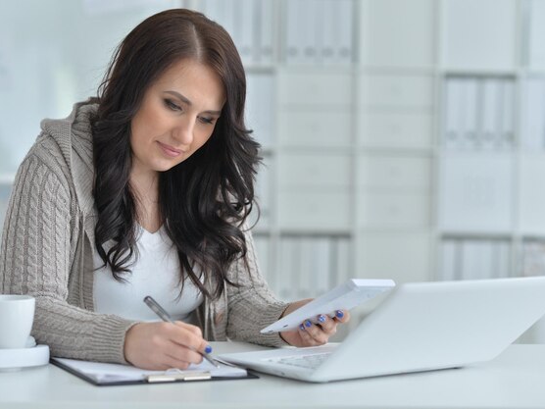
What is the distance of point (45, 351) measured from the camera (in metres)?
1.24

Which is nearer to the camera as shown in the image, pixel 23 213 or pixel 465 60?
pixel 23 213

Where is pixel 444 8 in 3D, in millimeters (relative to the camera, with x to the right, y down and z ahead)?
(697, -794, 3591)

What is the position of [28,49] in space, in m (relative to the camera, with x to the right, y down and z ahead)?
(-0.98, -0.62, 3.53)

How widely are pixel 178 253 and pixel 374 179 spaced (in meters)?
1.95

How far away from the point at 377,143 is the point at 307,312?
2.32 metres

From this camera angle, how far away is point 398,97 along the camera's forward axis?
3579 mm

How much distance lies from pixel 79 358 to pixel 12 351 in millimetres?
134

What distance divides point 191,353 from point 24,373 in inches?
9.0

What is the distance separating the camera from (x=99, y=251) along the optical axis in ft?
5.41

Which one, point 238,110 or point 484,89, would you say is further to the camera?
point 484,89

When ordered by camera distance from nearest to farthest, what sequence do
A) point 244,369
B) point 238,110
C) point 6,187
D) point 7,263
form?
1. point 244,369
2. point 7,263
3. point 238,110
4. point 6,187

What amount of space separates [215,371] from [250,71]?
250 cm

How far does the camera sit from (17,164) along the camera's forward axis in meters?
3.54

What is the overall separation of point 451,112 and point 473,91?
12cm

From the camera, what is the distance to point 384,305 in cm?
108

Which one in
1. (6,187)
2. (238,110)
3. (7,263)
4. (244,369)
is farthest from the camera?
(6,187)

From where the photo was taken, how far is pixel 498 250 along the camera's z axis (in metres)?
3.64

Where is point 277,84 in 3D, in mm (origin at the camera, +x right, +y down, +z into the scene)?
(21, -476, 3522)

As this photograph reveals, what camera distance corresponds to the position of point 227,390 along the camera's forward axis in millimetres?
1087

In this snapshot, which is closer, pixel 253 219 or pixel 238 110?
pixel 238 110

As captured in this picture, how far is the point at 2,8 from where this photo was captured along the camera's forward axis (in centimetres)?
351

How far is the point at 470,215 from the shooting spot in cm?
362
